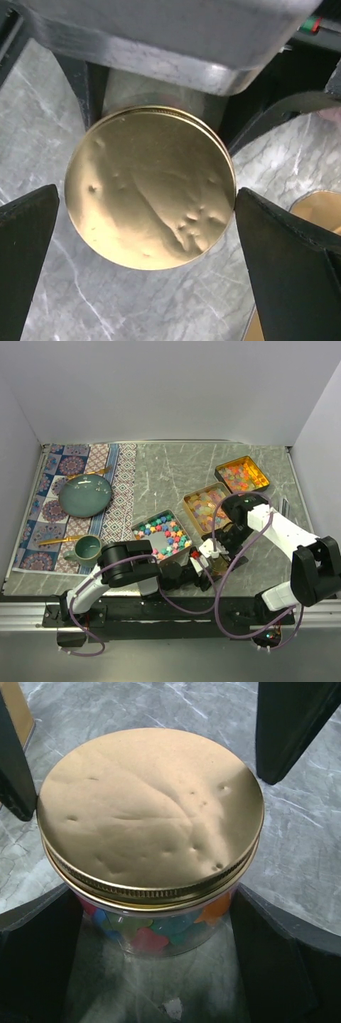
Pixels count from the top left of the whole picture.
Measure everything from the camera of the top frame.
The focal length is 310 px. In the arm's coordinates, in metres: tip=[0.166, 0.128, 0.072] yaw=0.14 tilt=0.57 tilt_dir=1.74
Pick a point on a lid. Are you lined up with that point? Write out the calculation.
Lid: at (149, 186)
Spot straight below the gripper: (143, 194)
Offset right in the image ≈ 0.003 m
Offset up in the image ≈ 0.006 m
Image right, in the arm's axes = (cos(yaw), sin(yaw)) = (cos(0.14), sin(0.14)) = (0.990, 0.140)
Image up, in the arm's axes = (-sin(yaw), cos(yaw)) = (-0.140, 0.990)
Move = offset right × image right + offset up × image up = 0.003 × (0.990, 0.140) + 0.006 × (-0.140, 0.990) = (0.002, 0.006) m
New position = tip + move = (0.166, 0.128) + (0.002, 0.006) = (0.168, 0.134) m
Length of the move = √(0.002² + 0.006²) = 0.006 m
Lined up (within 0.02 m)? 0.006 < 0.02, so yes
